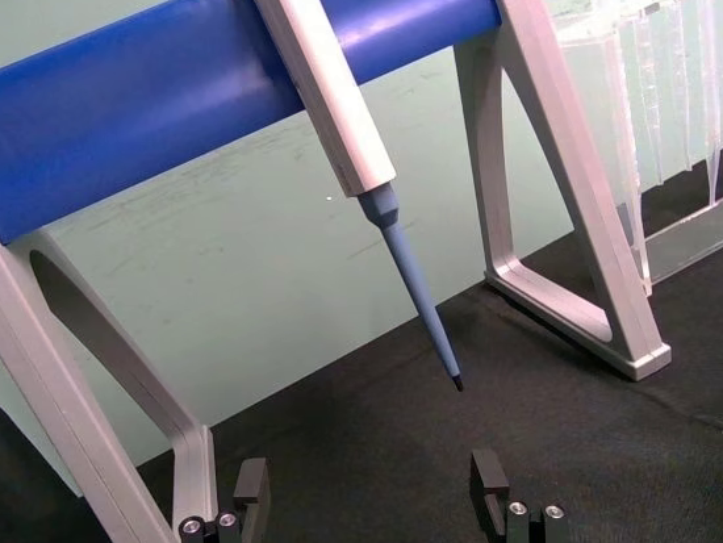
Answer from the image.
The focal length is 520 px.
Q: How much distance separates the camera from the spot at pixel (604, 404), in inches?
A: Its depth is about 11.6 inches.
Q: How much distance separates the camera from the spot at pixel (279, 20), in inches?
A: Its depth is about 8.2 inches.
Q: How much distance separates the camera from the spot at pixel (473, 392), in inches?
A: Its depth is about 13.4 inches.
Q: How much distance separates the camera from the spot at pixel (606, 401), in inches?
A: Its depth is about 11.6 inches.
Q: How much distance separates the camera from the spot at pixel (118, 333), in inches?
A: Its depth is about 12.2 inches.
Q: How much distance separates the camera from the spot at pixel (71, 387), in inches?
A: Its depth is about 8.8 inches.
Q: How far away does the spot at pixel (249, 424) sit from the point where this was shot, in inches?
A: That's 15.6 inches.
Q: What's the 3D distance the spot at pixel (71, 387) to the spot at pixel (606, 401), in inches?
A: About 10.9 inches apart.
